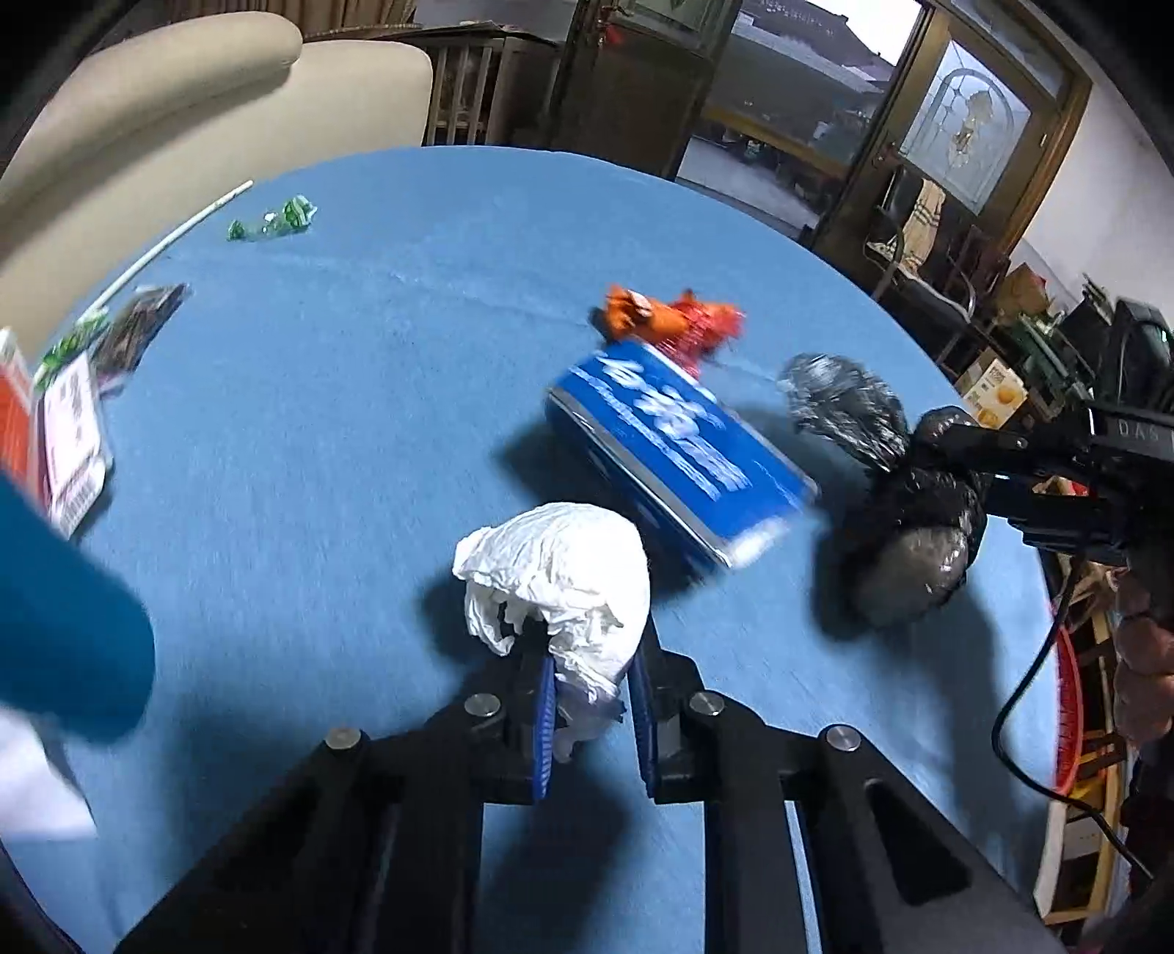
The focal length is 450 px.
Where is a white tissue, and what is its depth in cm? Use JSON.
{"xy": [564, 564], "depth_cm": 9.7}
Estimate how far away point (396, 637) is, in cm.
12.4
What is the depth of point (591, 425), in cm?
13.3
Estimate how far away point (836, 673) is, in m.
0.150
